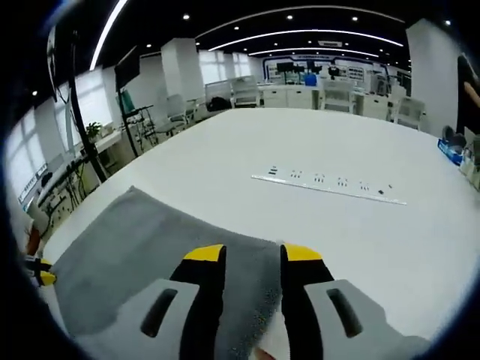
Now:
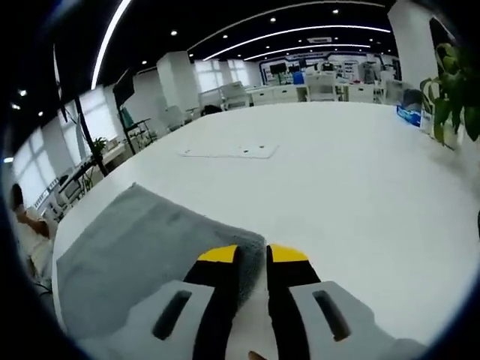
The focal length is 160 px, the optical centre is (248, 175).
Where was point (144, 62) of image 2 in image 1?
[148, 45]
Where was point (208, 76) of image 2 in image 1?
[211, 68]
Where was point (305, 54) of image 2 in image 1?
[311, 55]
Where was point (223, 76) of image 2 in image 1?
[226, 69]
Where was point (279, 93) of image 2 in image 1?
[293, 93]
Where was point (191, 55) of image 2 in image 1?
[198, 44]
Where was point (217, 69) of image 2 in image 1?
[220, 61]
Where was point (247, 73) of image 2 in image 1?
[249, 69]
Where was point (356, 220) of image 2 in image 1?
out of view
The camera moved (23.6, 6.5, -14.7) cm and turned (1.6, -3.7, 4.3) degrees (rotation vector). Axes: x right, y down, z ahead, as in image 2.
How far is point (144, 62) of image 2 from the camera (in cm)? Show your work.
Match in image 1: (148, 45)
Lens distortion: too large to triangulate
Estimated depth ≈ 291.5 cm
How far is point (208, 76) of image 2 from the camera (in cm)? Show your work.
Match in image 1: (211, 68)
Lens distortion: too large to triangulate
Estimated depth ≈ 491.4 cm
